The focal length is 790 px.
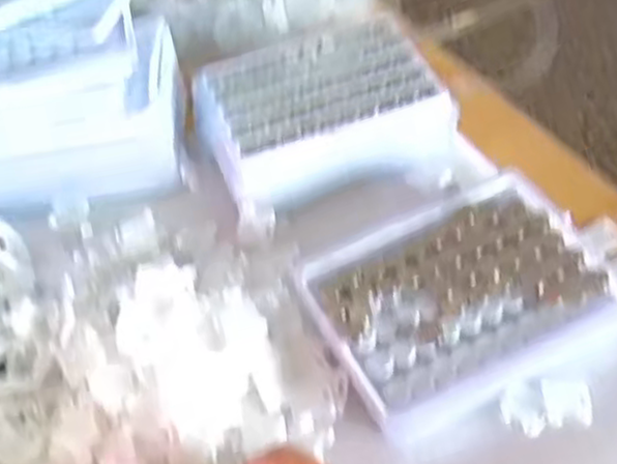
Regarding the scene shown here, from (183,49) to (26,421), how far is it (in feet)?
0.946

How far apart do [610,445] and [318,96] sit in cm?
23.5

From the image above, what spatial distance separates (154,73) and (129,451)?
0.709 feet

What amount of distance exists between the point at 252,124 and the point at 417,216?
0.107m

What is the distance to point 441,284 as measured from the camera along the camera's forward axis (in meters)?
0.369

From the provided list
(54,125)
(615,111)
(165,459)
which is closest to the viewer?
(165,459)

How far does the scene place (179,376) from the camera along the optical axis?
0.352 m

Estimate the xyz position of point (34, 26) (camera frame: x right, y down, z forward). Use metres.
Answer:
(-0.144, -0.108, 0.420)

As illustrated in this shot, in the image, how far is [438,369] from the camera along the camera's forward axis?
1.138 ft

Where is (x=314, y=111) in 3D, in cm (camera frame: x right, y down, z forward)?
(0.3, -6.6, 44.1)

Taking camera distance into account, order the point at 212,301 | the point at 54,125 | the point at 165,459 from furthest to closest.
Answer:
1. the point at 54,125
2. the point at 212,301
3. the point at 165,459

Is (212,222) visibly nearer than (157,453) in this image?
No

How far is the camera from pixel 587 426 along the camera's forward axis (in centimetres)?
34.8

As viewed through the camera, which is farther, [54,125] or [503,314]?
[54,125]

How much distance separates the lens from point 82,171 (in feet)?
1.469

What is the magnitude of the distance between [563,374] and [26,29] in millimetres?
322

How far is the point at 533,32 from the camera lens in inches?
65.90

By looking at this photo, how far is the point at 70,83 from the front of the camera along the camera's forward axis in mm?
410

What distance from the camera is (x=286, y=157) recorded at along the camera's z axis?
429mm

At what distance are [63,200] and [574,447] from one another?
301 mm

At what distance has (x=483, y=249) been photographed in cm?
38.1

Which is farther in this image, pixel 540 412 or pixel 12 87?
pixel 12 87

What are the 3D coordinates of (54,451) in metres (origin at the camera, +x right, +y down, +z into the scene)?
(-0.116, 0.100, 0.354)
